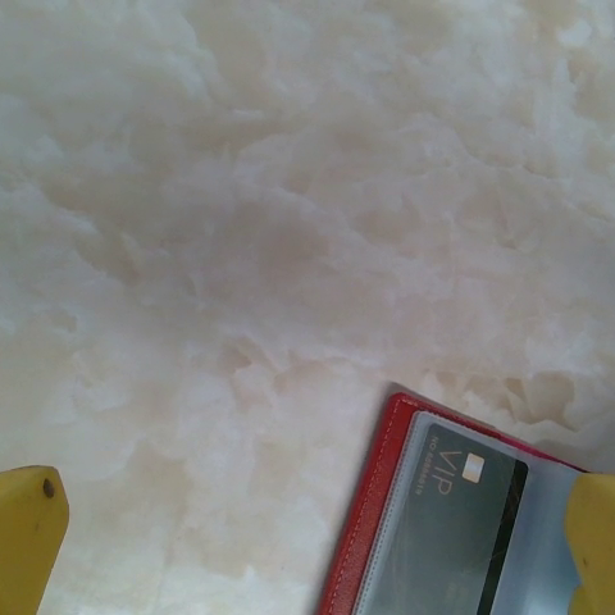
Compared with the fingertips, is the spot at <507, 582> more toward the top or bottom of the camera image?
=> bottom
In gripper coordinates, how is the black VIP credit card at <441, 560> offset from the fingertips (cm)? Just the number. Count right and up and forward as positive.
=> (5.3, -11.3, 7.3)
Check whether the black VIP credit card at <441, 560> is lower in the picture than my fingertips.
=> yes
